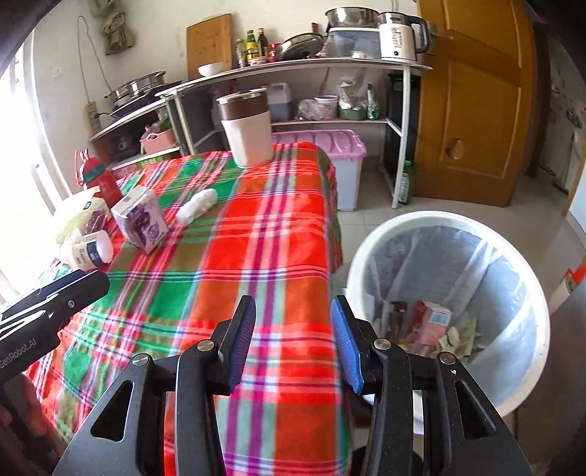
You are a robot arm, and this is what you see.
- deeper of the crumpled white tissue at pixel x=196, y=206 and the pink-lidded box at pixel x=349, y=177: the pink-lidded box
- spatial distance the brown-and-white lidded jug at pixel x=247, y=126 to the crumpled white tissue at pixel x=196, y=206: 0.159 meters
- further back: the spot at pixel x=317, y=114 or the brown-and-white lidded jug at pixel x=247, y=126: the spot at pixel x=317, y=114
